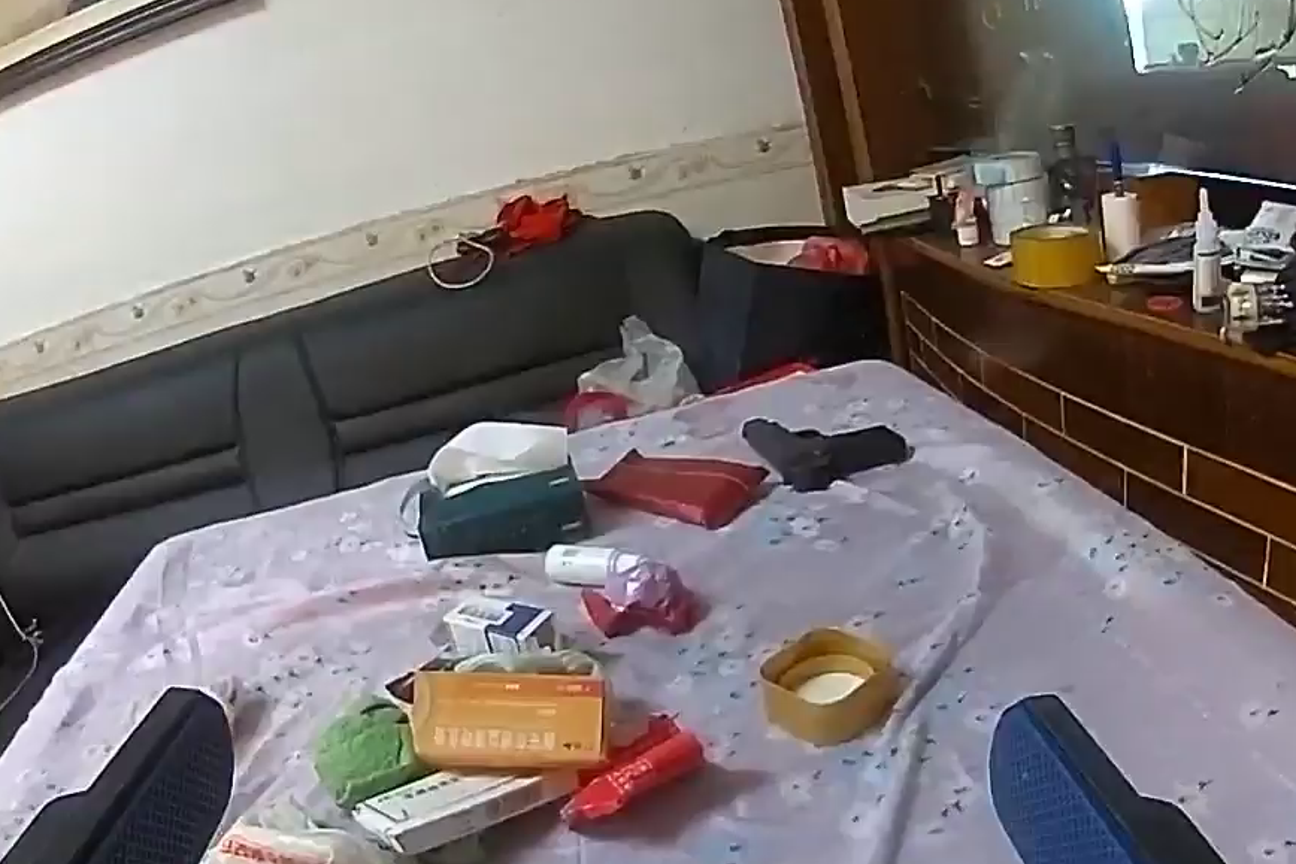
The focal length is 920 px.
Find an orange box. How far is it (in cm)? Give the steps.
Pixel: (466, 718)
Edges: (508, 770), (511, 674)
Apparent span = √((511 − 508)² + (770 − 674)²) = 96 px
Real span ≈ 5.2 cm
Distance = focal length × real span / apparent span = 920 × 5.2 / 96 = 49.8 cm
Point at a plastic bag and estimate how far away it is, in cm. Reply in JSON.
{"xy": [648, 375], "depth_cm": 170.2}
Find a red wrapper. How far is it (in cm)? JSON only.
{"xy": [666, 752], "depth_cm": 45.0}
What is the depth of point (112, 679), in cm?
70.7
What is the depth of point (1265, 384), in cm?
62.2
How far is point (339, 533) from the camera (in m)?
0.931
